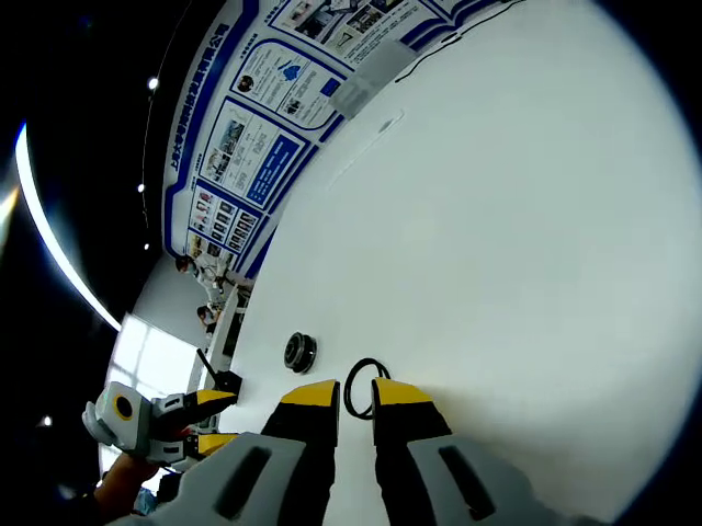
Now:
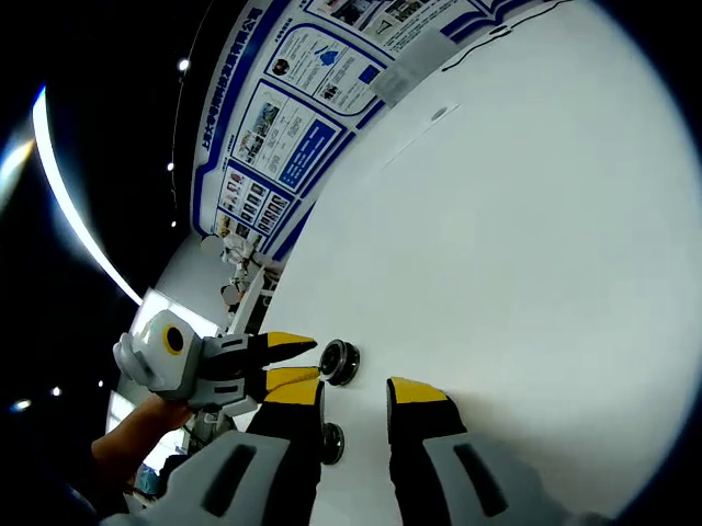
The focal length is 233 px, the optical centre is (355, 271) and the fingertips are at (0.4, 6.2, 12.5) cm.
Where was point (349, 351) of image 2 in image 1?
[306, 341]
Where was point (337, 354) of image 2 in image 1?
[296, 344]
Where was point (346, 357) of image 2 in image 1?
[304, 346]
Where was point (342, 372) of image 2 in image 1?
[302, 359]
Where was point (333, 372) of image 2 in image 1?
[294, 359]
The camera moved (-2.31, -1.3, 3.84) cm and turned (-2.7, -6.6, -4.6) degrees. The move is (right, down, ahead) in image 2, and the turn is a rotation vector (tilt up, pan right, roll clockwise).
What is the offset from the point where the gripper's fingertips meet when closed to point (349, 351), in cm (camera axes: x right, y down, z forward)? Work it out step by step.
In image 1: (306, 341)
Lens distortion: small
With the camera's turn undone = (306, 341) rotated by (2.7, 6.6, 4.6) degrees = (329, 325)
Shift in y = 325 − 351 = -26 px
Pixels from centre = 325 − 271 = 54 px
Depth = (focal length × move down − pixels from centre × move ahead) / shift = (233 × (-1.3) − 54 × 3.84) / (-26) = (-302.9 − 207.36) / (-26) = -510.26 / (-26) = 19.6 cm
Right of the camera ≈ -0.5 cm
Down from the camera ≈ 7.1 cm
Offset = (right, down, depth) − fingertips = (-0.5, 7.1, 19.6) − (0.4, 6.2, 12.5) = (-0.9, 0.9, 7.1) cm
If I closed now, would that point be between the fingertips? no
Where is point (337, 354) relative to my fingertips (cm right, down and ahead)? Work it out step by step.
In image 1: (296, 344)
Lens distortion: small
With the camera's turn undone = (296, 344) rotated by (2.7, 6.6, 4.6) degrees = (319, 327)
Shift in y = 327 − 354 = -27 px
Pixels from centre = 327 − 271 = 56 px
Depth = (focal length × move down − pixels from centre × move ahead) / shift = (233 × (-1.3) − 56 × 3.84) / (-27) = (-302.9 − 215.04) / (-27) = -517.94 / (-27) = 19.2 cm
Right of the camera ≈ -1.6 cm
Down from the camera ≈ 7.2 cm
Offset = (right, down, depth) − fingertips = (-1.6, 7.2, 19.2) − (0.4, 6.2, 12.5) = (-2.0, 1.0, 6.7) cm
If I closed now, would that point be between the fingertips? no
